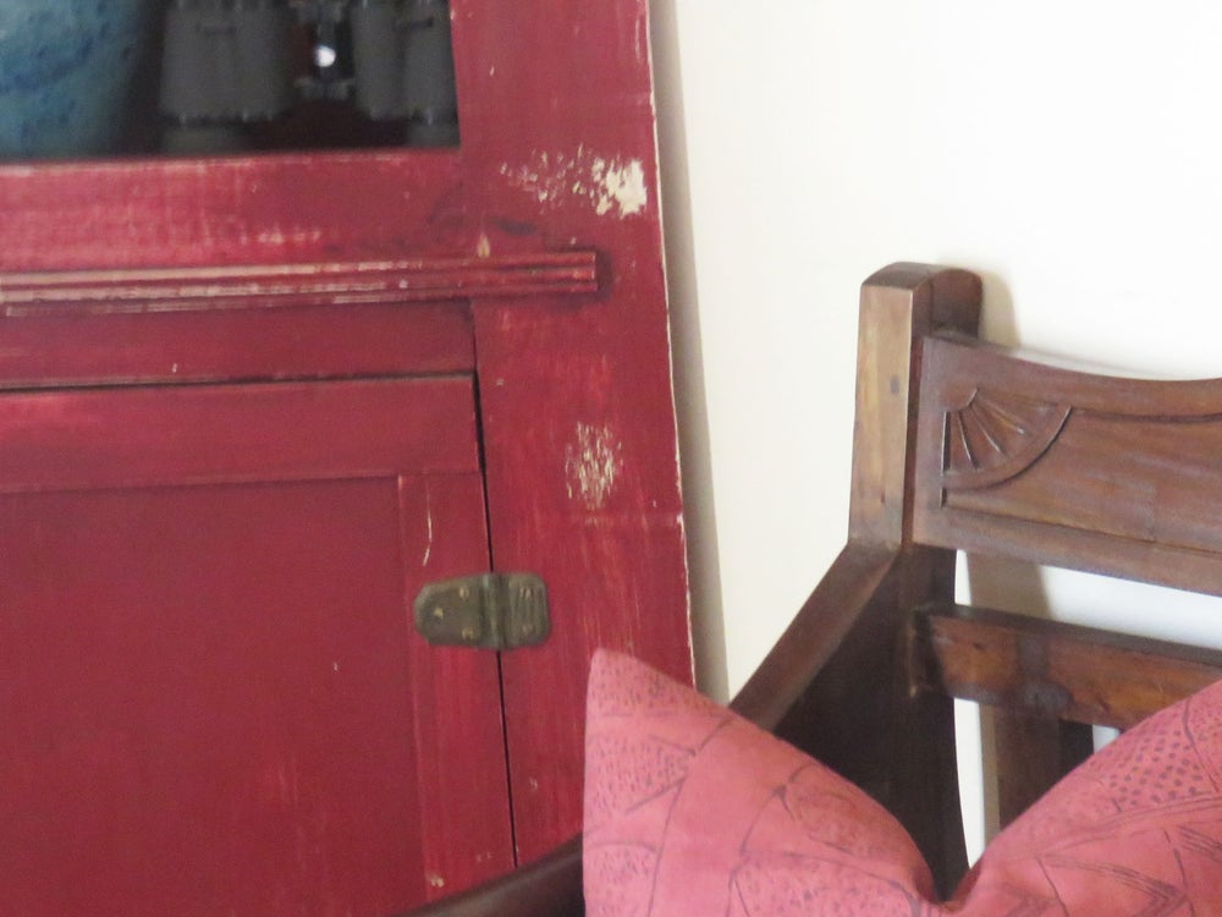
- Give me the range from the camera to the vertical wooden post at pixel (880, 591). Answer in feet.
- 7.4 feet
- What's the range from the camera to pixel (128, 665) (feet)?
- 8.1 feet
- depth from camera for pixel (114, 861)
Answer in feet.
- 8.2 feet
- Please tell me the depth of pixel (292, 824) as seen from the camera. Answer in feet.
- 8.2 feet
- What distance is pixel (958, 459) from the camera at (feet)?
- 7.3 feet
